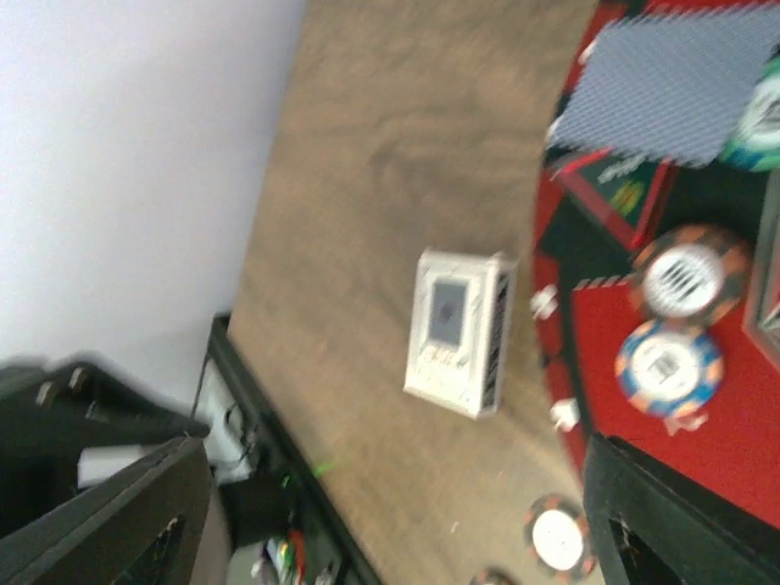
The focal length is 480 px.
How far left or right, up or down, and forward or back must the fingertips move to reach the grey block at (667, 82)?
[a] left: 12.0 centimetres, then down: 6.8 centimetres, then forward: 15.7 centimetres [b] right: 12.0 centimetres, then up: 6.8 centimetres, then forward: 15.7 centimetres [c] left: 12.0 centimetres, then up: 6.8 centimetres, then forward: 15.7 centimetres [d] right: 12.0 centimetres, then down: 6.8 centimetres, then forward: 15.7 centimetres

[b] right: 12.0 centimetres, then up: 6.8 centimetres, then forward: 15.7 centimetres

